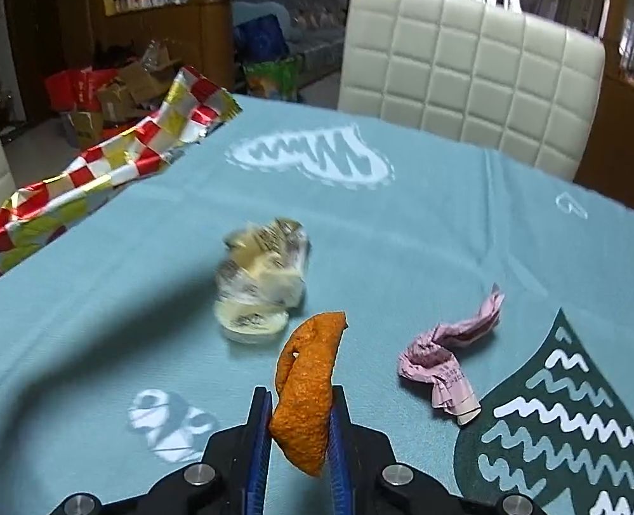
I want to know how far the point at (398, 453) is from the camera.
16.5 cm.
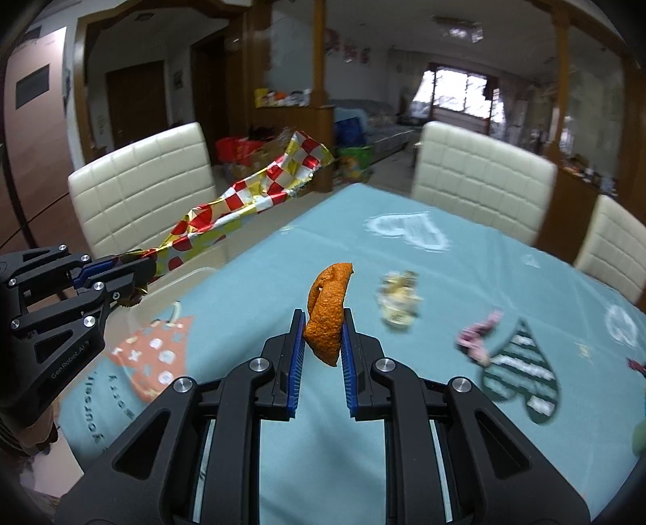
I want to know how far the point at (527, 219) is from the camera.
49.4 cm.
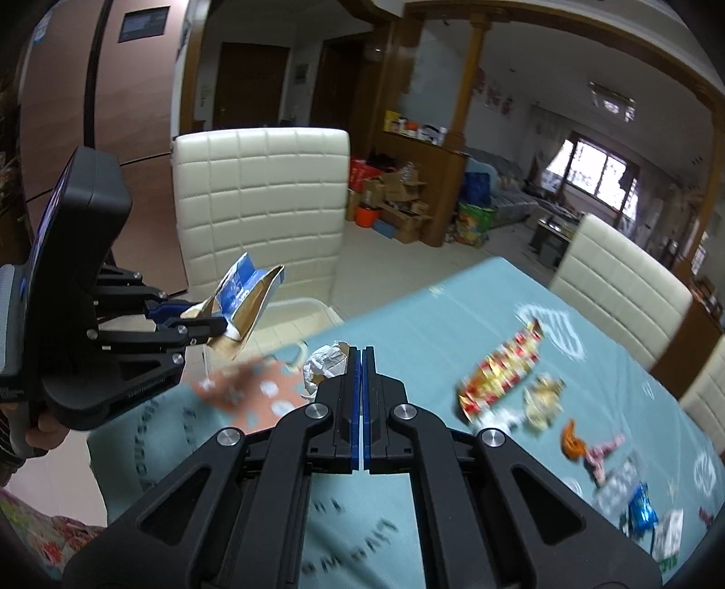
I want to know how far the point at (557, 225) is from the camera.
277.6 cm.
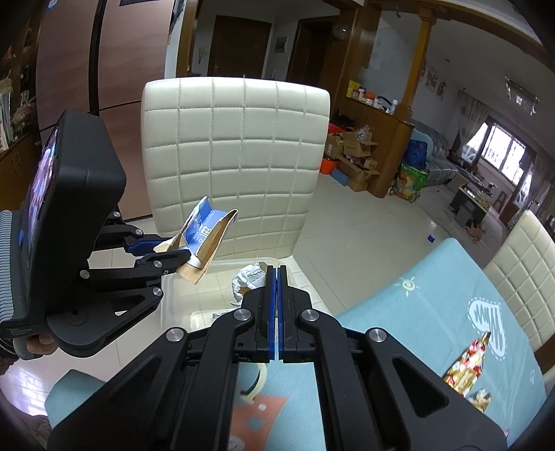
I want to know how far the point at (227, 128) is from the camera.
37.1 cm.
